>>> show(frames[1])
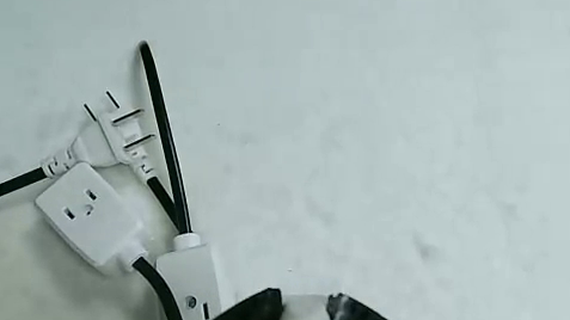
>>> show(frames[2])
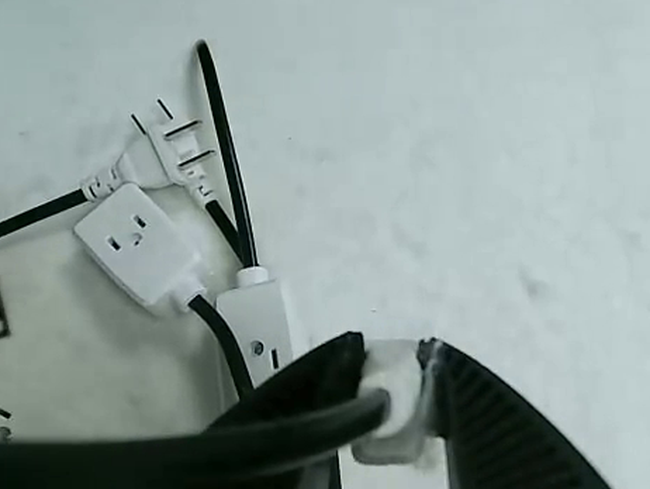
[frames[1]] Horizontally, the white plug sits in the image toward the left.
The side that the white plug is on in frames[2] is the left.
